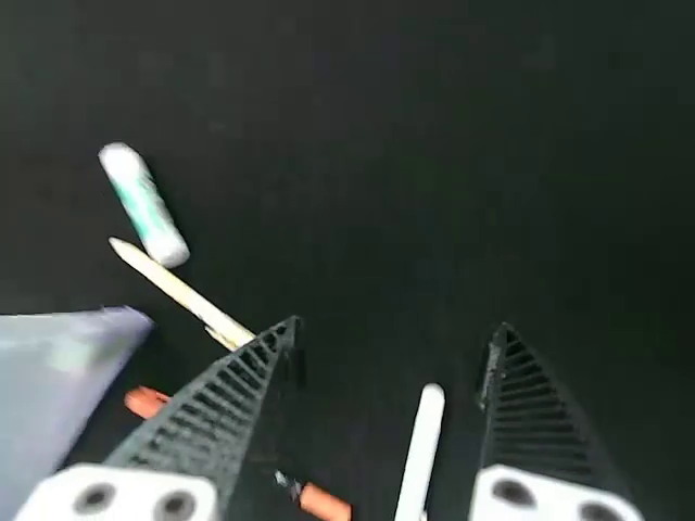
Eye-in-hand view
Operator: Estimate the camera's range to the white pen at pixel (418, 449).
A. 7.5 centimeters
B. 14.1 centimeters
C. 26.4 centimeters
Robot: C.
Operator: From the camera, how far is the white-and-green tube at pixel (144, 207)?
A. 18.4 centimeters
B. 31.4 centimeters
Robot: B.
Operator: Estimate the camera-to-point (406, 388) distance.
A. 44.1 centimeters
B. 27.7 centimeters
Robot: B.
